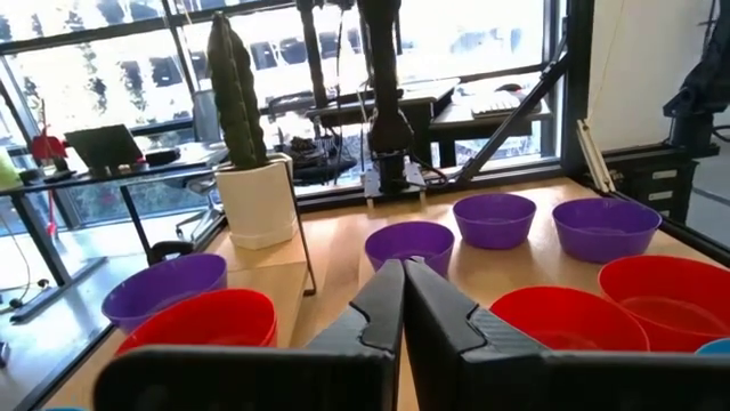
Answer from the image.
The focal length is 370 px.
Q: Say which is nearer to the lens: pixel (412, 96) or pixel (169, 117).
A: pixel (412, 96)
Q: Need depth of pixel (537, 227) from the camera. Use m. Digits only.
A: 0.56
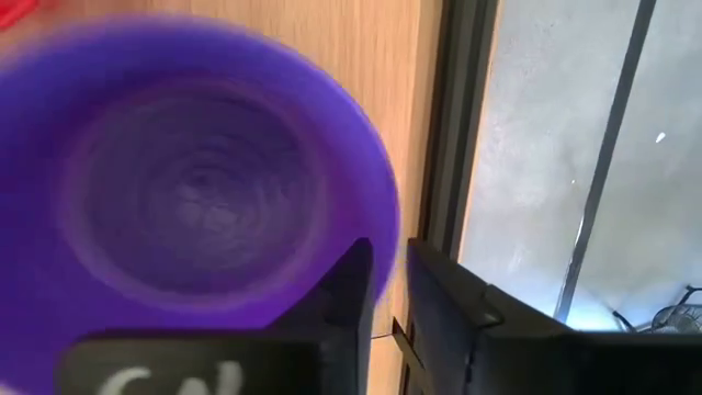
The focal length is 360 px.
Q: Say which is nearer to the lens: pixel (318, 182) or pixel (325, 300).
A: pixel (325, 300)
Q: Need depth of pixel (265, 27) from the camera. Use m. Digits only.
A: 0.17
